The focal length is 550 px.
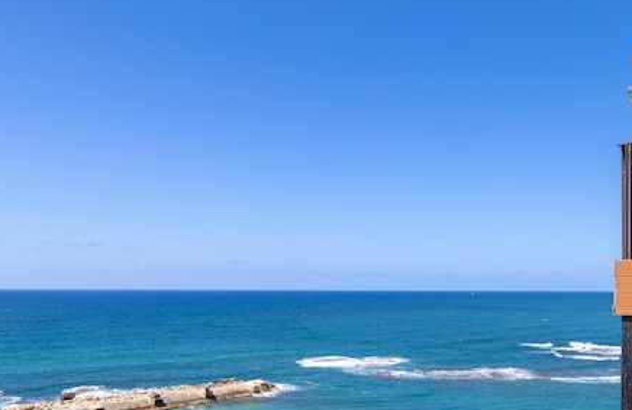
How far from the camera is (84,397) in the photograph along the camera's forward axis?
35640 mm

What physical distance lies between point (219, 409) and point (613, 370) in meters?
30.3

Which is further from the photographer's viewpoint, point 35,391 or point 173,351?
point 173,351

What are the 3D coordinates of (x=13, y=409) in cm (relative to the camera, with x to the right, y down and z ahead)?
(-1684, 1147, 3131)

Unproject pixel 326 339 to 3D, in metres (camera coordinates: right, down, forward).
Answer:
(1.50, 18.01, 72.28)

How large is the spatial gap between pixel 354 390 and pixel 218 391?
8.86 metres

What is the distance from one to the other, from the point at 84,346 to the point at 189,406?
38.0 meters

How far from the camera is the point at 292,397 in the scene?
34340 mm

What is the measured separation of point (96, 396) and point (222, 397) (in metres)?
8.56

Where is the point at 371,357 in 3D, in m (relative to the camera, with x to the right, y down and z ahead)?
(5.58, 15.18, 53.58)

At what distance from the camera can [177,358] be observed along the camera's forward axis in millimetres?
54841

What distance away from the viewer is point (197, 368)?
48249 millimetres

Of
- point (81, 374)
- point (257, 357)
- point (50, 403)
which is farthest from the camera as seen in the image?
point (257, 357)

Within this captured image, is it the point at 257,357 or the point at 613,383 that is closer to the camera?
the point at 613,383

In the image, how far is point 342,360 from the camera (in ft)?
169

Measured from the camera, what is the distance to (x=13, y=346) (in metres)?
63.7

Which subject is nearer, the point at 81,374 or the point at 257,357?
the point at 81,374

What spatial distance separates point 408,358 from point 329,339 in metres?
22.1

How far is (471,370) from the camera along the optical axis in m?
42.7

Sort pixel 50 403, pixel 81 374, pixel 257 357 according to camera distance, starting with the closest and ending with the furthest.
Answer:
pixel 50 403 → pixel 81 374 → pixel 257 357

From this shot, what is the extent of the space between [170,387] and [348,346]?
2917cm

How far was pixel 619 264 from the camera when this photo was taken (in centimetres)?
639

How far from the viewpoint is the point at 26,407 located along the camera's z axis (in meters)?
31.6
